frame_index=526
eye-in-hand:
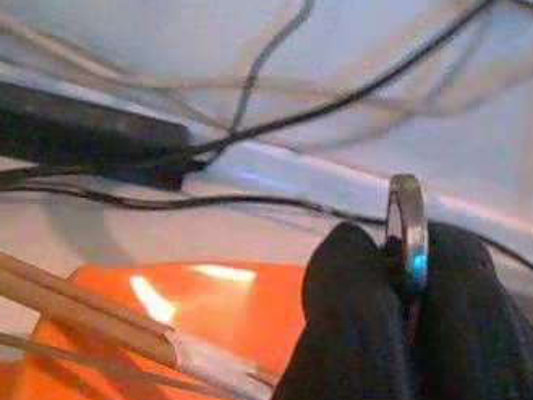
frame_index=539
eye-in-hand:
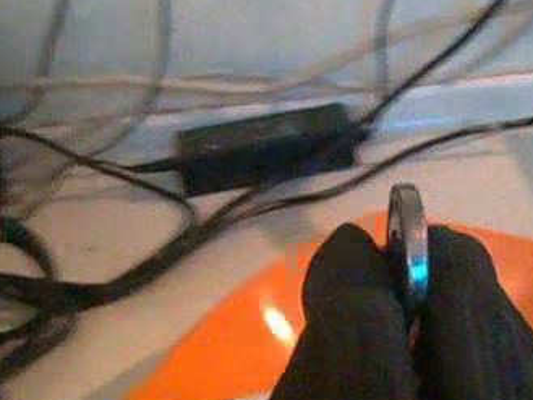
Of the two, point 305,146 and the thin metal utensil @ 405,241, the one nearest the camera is the thin metal utensil @ 405,241.
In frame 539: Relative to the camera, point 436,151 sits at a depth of 19.5 inches.
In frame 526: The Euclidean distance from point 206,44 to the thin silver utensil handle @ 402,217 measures 16.5 inches.
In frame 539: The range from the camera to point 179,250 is 16.7 inches.
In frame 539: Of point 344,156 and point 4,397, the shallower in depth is point 4,397.
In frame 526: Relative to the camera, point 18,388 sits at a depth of 6.7 inches.
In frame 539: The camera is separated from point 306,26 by 19.7 inches.
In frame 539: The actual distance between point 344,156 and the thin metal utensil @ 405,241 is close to 16.3 inches.
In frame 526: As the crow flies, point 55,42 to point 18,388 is 13.8 inches.
